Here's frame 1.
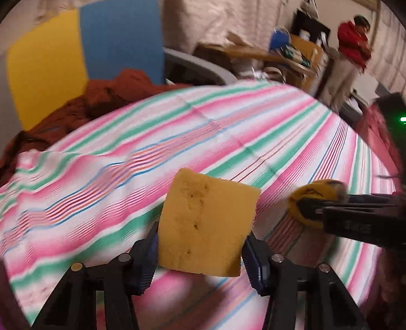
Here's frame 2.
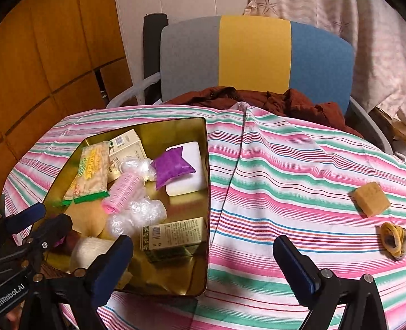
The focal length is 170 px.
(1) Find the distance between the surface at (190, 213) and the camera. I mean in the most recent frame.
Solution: 22.3 cm.
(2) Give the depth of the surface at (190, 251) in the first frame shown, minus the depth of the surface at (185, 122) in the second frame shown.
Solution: -21.9 cm.
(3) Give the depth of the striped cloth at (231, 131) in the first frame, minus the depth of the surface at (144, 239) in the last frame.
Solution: 10.5 cm.
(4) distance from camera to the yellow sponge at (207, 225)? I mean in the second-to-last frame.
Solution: 9.7 cm.
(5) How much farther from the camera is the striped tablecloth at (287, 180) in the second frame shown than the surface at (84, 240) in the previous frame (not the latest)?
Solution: 12.8 cm.
